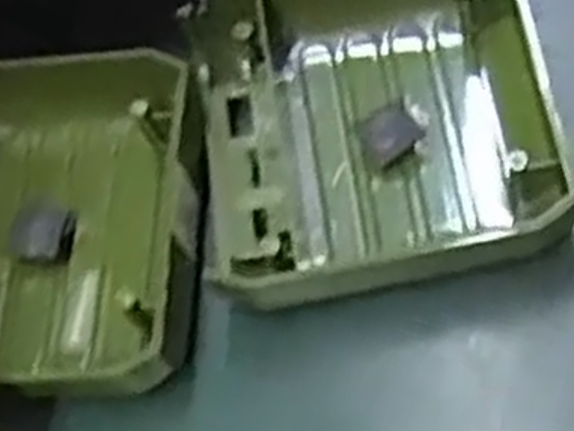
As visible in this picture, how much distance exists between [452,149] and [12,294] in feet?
0.404

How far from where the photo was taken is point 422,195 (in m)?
0.300

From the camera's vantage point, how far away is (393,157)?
301mm

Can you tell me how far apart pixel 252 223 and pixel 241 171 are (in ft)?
0.054

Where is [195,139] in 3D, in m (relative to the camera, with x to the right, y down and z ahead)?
(-0.025, -0.021, 0.317)

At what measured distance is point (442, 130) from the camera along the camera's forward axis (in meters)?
0.307

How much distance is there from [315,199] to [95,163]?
0.204 feet

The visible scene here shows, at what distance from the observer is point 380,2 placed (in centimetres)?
31.3

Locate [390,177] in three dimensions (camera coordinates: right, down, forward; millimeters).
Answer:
(28, -10, 304)

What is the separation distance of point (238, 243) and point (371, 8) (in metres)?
0.075

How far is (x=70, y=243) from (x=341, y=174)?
75mm

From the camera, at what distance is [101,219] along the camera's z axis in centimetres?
31.4

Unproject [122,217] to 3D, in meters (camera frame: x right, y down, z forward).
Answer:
(-0.044, 0.001, 0.312)

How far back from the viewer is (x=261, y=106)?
0.316m

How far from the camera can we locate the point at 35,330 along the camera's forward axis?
1.006 feet

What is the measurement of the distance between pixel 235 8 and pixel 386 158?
0.196ft

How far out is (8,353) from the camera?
304 mm

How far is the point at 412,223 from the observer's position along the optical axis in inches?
11.70
